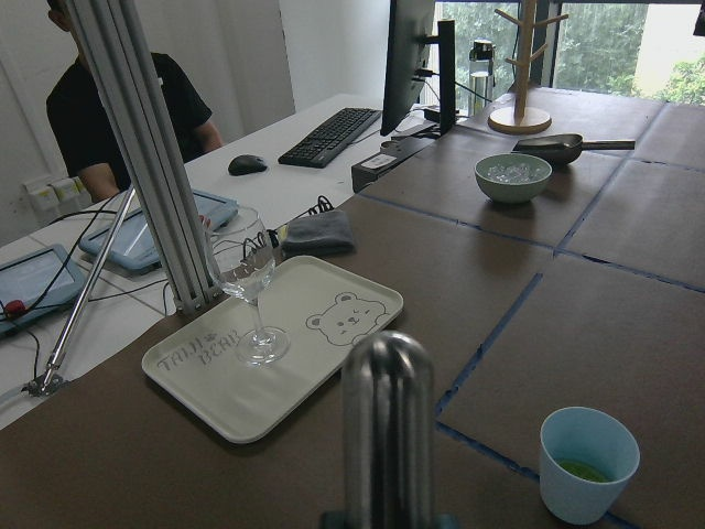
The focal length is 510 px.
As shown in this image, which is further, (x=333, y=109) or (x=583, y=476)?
(x=333, y=109)

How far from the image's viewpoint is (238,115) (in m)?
2.72

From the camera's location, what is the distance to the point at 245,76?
8.477 ft

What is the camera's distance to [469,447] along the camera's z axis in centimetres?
52.7

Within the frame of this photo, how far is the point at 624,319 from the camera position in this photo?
663 mm

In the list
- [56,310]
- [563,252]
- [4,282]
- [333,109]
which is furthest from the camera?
[333,109]

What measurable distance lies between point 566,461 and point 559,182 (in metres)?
0.64

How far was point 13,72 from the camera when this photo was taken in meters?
2.13

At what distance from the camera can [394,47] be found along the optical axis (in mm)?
1060

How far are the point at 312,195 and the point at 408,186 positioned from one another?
31.0cm

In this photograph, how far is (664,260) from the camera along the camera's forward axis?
75.6 cm

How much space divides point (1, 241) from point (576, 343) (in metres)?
2.49

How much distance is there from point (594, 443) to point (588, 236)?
1.464 feet

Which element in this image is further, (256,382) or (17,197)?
(17,197)

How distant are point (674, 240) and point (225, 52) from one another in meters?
2.33

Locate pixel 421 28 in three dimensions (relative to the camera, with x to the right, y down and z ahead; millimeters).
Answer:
(169, -592, 1268)

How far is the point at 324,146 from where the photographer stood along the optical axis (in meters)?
1.48

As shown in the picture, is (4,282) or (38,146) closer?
(4,282)

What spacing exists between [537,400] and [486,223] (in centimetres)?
39.1

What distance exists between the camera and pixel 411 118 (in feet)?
5.34

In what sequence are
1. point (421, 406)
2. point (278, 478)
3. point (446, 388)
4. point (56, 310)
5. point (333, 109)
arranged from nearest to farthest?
point (421, 406) < point (278, 478) < point (446, 388) < point (56, 310) < point (333, 109)

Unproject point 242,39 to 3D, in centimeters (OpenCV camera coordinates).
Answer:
(-53.0, -109.9, 246.6)

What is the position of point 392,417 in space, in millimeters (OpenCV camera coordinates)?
(9, 34, 118)
